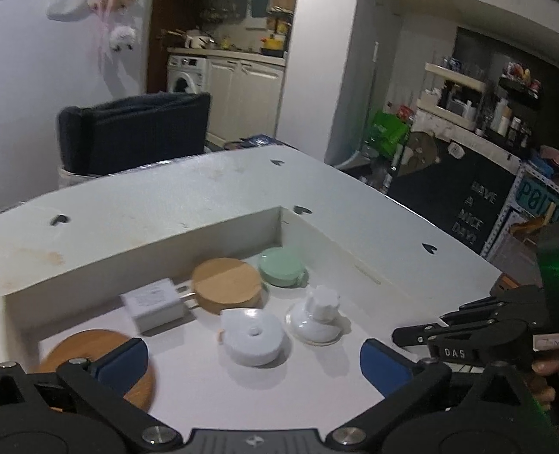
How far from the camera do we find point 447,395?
0.261 ft

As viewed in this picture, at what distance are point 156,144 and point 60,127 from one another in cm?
22.2

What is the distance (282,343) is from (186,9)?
345.6cm

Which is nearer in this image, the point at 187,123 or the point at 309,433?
the point at 309,433

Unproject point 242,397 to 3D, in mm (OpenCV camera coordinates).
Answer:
(-26, 125, 213)

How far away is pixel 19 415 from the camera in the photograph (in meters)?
0.046

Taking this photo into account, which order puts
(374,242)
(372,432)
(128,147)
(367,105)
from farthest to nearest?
(367,105)
(128,147)
(374,242)
(372,432)

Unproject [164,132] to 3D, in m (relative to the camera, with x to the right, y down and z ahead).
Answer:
(-0.253, -0.219, 0.675)

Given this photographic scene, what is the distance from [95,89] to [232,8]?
7.659 feet

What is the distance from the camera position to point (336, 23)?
1478 mm

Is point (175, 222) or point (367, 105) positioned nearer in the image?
point (175, 222)

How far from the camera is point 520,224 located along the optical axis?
1.100 metres

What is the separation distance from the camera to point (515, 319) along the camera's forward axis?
17.8 centimetres

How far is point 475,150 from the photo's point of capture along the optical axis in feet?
4.147

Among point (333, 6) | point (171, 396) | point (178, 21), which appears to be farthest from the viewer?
point (178, 21)

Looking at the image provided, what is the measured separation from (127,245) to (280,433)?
33.6 centimetres

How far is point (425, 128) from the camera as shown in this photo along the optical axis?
1441 mm

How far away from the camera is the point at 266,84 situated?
197.9 cm

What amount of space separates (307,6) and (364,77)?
0.541m

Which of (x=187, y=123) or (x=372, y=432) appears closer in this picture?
(x=372, y=432)

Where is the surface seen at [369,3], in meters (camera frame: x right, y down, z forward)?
(0.510, -1.232, 1.404)

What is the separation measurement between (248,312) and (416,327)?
153 mm

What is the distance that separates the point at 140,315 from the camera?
0.770 ft
